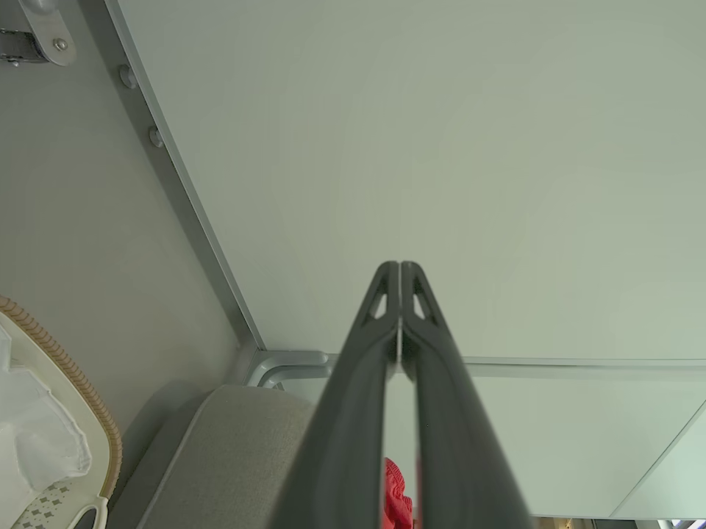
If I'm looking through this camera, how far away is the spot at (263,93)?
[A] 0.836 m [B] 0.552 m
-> B
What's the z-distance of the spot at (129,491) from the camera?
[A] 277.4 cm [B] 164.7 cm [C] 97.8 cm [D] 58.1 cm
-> D
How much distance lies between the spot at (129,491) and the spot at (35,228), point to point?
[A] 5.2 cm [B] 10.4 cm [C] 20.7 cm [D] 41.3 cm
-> D
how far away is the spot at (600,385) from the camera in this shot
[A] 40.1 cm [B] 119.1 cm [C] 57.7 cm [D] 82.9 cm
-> D
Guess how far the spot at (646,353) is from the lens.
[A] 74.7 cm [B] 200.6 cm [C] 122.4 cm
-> A
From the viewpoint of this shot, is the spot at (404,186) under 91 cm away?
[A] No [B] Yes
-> B
